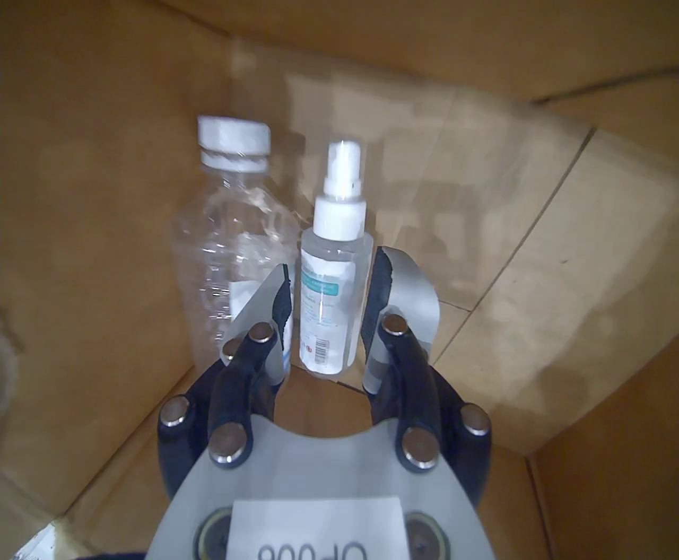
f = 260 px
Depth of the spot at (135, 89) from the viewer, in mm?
Around 90 mm.
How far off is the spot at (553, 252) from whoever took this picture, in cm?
The depth is 12.5 cm.
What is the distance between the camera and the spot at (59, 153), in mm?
76 mm.
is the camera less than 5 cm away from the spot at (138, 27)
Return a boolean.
False
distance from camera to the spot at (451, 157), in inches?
Maybe 4.7 in.
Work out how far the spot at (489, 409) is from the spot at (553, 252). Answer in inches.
About 5.2 in.
